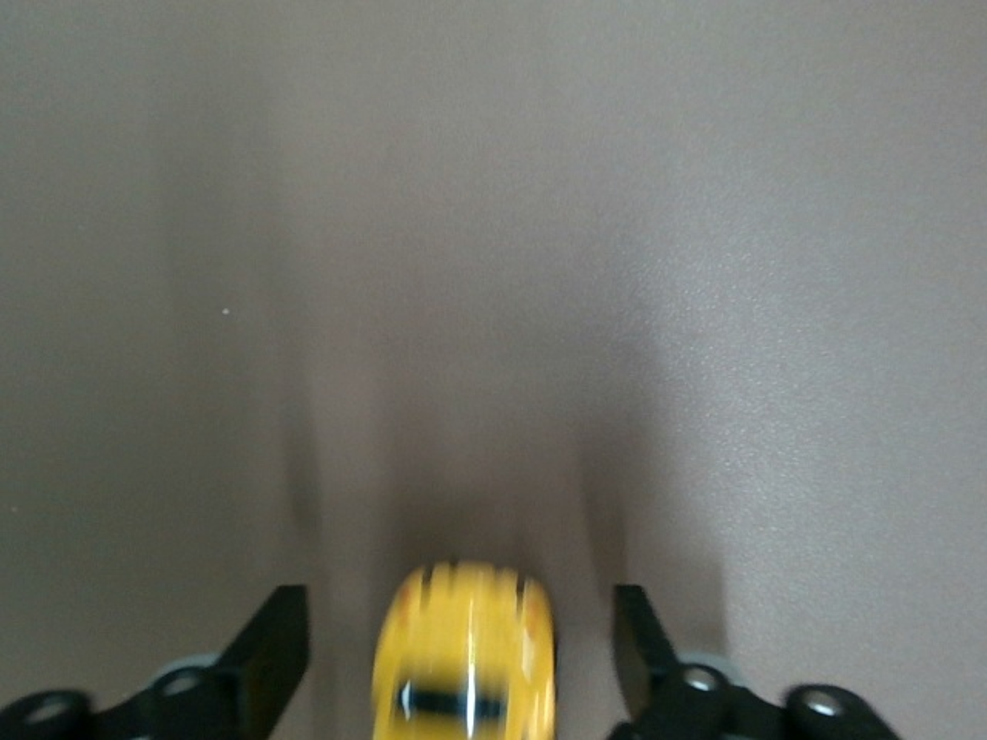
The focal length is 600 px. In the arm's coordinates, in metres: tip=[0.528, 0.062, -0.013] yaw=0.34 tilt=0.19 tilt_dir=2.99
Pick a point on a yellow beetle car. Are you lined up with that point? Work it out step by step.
Yellow beetle car: pixel (464, 662)
Where the gripper would land: (460, 602)
Gap right in the picture ≈ 0.008 m
Gap up in the picture ≈ -0.003 m
Picture right, in the arm's axes = (cos(yaw), sin(yaw)) = (cos(0.34), sin(0.34)) = (0.943, 0.333)
Picture up, in the arm's axes = (-sin(yaw), cos(yaw)) = (-0.333, 0.943)
Move = gap right × picture right + gap up × picture up = 0.008 × (0.943, 0.333) + (-0.003) × (-0.333, 0.943) = (0.009, 0.000) m
Goal = tip + move = (0.528, 0.062) + (0.009, 0.000) = (0.537, 0.062) m
Length of the move = √(0.009² + 0.000²) = 0.009 m
Lined up (within 0.02 m)? 0.009 < 0.02, so yes
